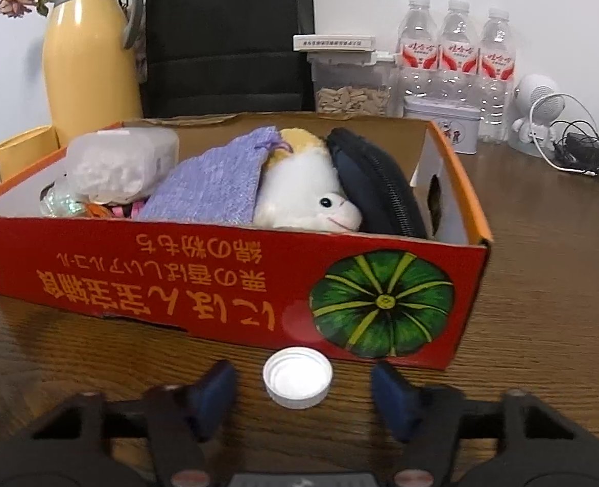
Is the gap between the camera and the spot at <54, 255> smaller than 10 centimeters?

No

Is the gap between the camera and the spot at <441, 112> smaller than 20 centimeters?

No

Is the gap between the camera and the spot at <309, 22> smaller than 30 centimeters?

No

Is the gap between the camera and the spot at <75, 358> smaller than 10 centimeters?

No

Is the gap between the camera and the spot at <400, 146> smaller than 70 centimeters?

Yes

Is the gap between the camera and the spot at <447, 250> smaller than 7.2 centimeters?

No

